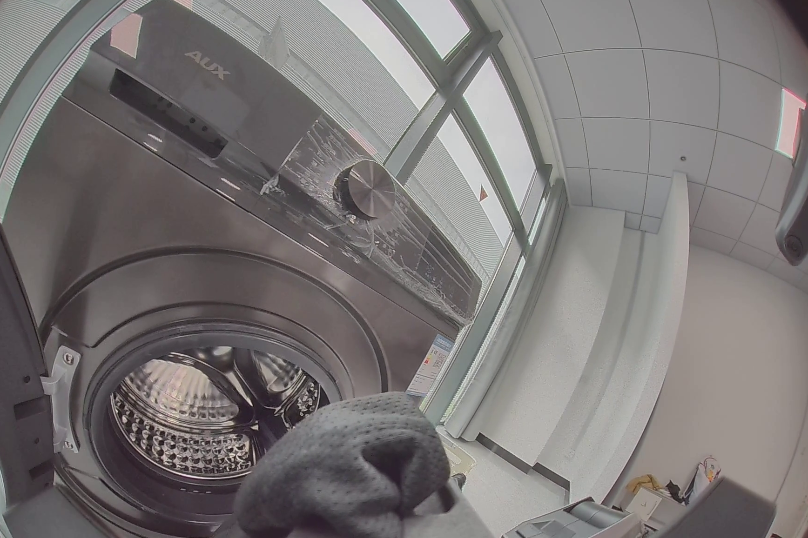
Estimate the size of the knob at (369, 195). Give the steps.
True size ≈ 5.8 cm
Edges: (351, 166), (383, 216)
Size in the image = √((383 − 351)² + (216 − 166)²) = 59 px
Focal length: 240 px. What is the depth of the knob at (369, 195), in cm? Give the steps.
Distance from the camera = focal length × true size / size in the image = 240 × 5.8 / 59 = 23.6 cm
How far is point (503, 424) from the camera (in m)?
1.97
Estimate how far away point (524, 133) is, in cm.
173.3
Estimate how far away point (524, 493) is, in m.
1.50
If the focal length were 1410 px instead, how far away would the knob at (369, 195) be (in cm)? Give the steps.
Distance from the camera = focal length × true size / size in the image = 1410 × 5.8 / 59 = 138.6 cm
